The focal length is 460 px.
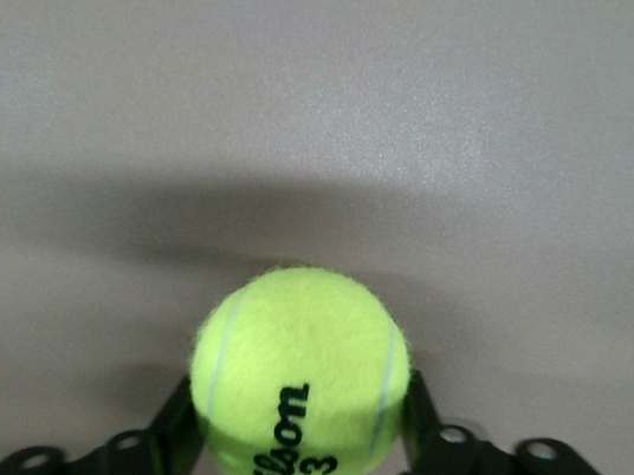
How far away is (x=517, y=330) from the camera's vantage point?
161mm

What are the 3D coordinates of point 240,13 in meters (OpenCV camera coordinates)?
(-0.025, -0.074, 0.149)

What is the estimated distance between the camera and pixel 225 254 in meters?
0.161

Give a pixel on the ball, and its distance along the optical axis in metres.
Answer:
(297, 382), 0.121 metres

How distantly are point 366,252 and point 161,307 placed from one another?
0.243ft

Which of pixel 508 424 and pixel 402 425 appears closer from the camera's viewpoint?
pixel 402 425

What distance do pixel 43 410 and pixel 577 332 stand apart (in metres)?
0.194

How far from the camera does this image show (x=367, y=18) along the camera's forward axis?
149mm

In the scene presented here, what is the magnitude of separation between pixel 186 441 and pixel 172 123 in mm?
100

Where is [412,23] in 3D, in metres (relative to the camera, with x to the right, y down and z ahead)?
(0.032, -0.071, 0.149)

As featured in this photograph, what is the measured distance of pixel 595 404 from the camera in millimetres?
164

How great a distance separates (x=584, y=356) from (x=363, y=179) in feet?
0.338

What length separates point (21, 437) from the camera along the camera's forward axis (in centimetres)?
16.9

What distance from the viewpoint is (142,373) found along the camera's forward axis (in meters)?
0.167

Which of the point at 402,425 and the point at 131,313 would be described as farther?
the point at 131,313

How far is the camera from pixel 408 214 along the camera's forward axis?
0.157 meters

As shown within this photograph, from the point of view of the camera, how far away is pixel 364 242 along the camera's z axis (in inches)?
6.23
